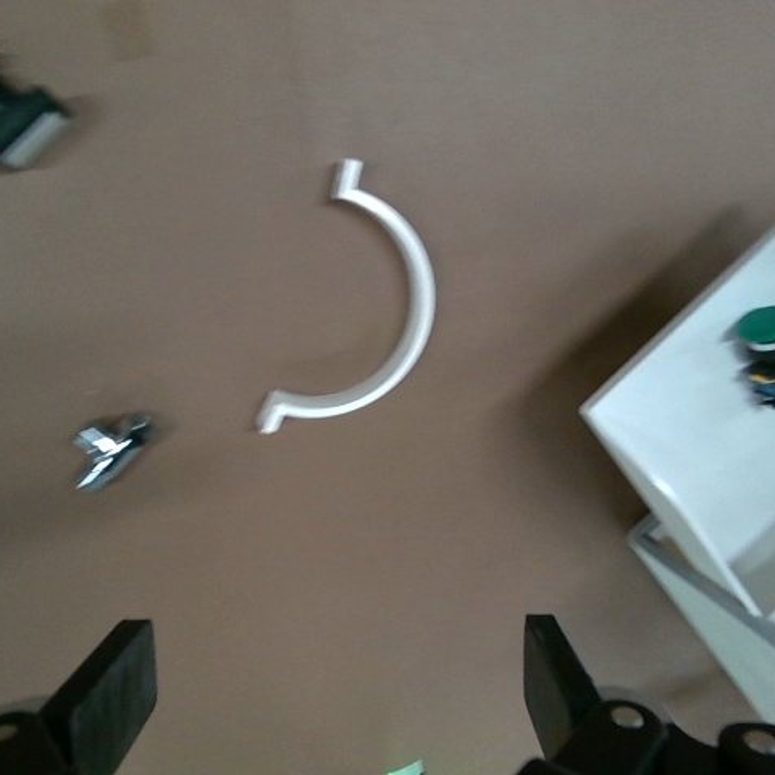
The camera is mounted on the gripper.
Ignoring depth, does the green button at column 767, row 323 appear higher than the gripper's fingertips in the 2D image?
yes

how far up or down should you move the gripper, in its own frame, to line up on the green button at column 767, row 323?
8.8 centimetres up

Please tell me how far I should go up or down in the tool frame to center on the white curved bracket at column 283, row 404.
3.1 centimetres up

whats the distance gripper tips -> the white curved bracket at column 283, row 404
about 29.1 centimetres

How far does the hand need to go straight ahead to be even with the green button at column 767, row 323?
about 29.8 centimetres

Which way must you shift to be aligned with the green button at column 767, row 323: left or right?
right

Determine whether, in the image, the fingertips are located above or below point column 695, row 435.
below

